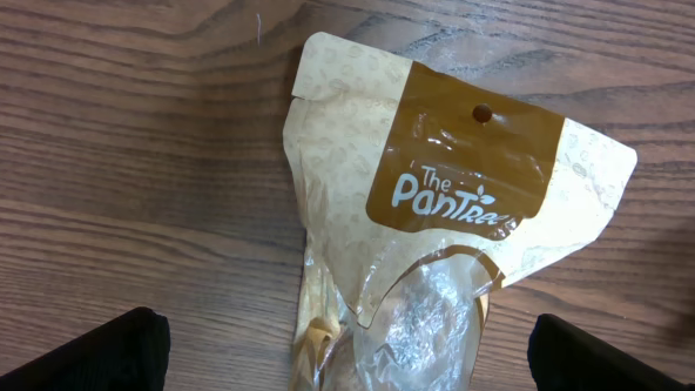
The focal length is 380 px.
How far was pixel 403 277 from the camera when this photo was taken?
166mm

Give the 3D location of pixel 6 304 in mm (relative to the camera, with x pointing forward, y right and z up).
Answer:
(222, -202, -65)

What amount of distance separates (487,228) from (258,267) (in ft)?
0.41

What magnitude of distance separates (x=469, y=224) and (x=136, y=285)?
0.612 feet

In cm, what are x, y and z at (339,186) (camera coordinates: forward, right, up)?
(15.2, -0.3, 0.4)

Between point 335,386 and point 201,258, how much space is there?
9.9cm

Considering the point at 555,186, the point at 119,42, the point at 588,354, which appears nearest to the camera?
the point at 588,354

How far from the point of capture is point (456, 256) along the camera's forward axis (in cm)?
16.9

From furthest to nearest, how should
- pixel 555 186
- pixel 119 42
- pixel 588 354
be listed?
pixel 119 42 → pixel 555 186 → pixel 588 354

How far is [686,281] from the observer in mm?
217

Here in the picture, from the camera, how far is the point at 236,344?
0.755 feet

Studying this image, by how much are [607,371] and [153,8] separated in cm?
21.0

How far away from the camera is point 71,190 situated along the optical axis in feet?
0.66

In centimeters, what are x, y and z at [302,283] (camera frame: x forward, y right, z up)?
(21.7, -2.6, -5.0)

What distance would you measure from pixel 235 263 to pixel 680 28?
0.25 m

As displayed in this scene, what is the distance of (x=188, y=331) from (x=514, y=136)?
20.8cm

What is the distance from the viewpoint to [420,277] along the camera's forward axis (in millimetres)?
169

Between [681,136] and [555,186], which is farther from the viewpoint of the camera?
[681,136]

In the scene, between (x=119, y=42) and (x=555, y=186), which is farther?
(x=119, y=42)

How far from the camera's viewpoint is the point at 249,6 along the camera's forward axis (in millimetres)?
175

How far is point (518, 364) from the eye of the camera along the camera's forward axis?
0.23 meters

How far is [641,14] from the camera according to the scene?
6.91 inches

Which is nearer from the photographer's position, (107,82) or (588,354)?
(588,354)
